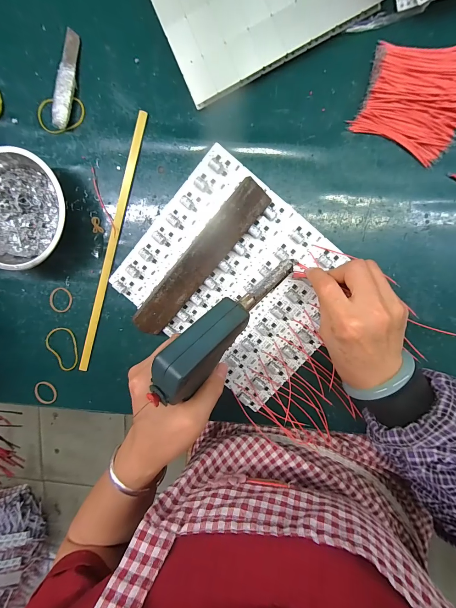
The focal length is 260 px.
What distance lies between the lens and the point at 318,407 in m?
0.310

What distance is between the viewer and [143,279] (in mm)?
318

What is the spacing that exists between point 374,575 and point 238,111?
40.9 centimetres

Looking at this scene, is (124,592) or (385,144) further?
(385,144)

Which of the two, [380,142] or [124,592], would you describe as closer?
[124,592]

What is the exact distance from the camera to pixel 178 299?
11.72 inches

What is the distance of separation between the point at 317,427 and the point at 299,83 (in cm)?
38.3

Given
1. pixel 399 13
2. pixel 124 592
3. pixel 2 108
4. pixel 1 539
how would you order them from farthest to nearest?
1. pixel 1 539
2. pixel 2 108
3. pixel 399 13
4. pixel 124 592

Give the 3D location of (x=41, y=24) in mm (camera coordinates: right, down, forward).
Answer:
(-212, -319, 300)

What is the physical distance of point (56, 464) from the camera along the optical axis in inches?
49.85

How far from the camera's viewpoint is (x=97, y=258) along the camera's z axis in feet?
1.049

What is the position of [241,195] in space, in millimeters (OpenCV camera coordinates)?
(14, -112, 271)

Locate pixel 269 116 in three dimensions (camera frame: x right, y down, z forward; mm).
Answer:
(46, -204, 287)

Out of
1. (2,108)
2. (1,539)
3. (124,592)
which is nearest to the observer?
(124,592)

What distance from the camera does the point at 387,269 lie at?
0.948 ft

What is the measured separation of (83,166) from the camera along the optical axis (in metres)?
0.312

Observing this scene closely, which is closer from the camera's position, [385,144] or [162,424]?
[162,424]

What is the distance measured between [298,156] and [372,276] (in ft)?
0.509

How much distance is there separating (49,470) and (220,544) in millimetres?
1498

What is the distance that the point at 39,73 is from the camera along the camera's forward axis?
1.003 ft

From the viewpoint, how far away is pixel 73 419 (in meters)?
1.257

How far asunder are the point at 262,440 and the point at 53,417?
1252mm

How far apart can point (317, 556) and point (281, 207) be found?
30.1cm
